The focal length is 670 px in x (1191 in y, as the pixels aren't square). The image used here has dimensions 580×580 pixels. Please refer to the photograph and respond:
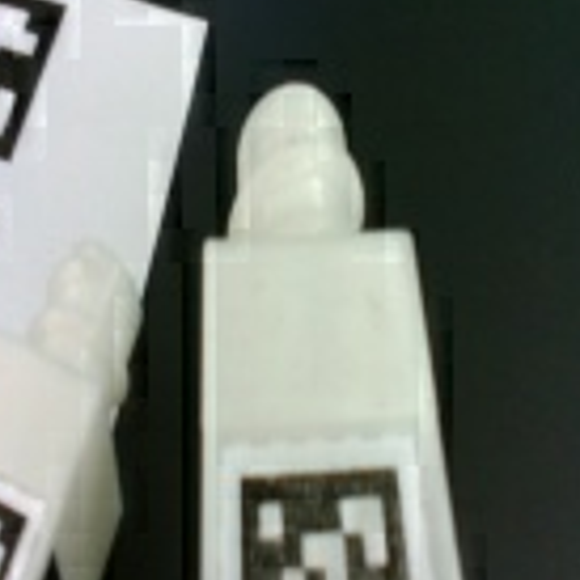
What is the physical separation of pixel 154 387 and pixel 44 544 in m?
0.05

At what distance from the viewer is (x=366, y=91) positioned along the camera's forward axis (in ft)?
0.77

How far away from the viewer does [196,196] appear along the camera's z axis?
0.21m

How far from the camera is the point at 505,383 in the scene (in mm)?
192

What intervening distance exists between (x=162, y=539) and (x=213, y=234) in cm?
6.0

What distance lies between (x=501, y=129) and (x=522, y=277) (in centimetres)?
3.9

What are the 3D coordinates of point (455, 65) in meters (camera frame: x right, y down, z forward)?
(0.060, -0.046, 0.245)

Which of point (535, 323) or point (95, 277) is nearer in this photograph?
point (95, 277)

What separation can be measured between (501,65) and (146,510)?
0.521ft

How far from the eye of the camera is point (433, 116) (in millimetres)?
233

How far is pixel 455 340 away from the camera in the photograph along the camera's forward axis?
19.6cm

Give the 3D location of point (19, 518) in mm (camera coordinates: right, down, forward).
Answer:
(-54, 26, 133)

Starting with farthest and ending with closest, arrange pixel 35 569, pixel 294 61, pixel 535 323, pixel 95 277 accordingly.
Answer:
pixel 294 61 → pixel 535 323 → pixel 95 277 → pixel 35 569

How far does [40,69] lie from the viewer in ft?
0.75

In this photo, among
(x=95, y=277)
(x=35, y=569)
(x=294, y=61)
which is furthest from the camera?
(x=294, y=61)

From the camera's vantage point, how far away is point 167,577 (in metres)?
0.16

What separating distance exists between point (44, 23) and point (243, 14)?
7.0cm

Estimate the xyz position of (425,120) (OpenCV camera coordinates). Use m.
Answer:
(0.047, -0.033, 0.232)

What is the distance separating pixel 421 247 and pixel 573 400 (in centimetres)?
5.1

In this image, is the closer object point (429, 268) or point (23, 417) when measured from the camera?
point (23, 417)

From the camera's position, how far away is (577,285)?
0.21 meters

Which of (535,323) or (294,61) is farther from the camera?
(294,61)

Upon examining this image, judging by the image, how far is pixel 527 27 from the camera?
257 mm
